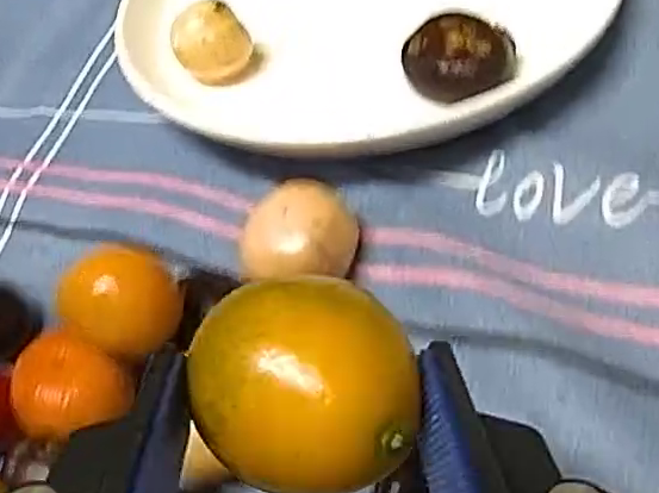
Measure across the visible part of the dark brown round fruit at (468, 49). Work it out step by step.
Actual size ≈ 4.6 cm
Endpoints: (405, 75), (508, 34)
Size in pixels = sqrt((508 - 405)^2 + (75 - 34)^2) = 111 px
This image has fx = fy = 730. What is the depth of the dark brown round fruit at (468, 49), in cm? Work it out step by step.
Distance from the camera = focal length * actual size / size in pixels = 730 * 4.6 / 111 = 30.3 cm
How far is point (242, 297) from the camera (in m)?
0.117
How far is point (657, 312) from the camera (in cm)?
22.0
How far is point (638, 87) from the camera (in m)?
0.283
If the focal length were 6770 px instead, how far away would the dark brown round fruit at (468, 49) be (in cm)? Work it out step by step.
Distance from the camera = focal length * actual size / size in pixels = 6770 * 4.6 / 111 = 280.6 cm
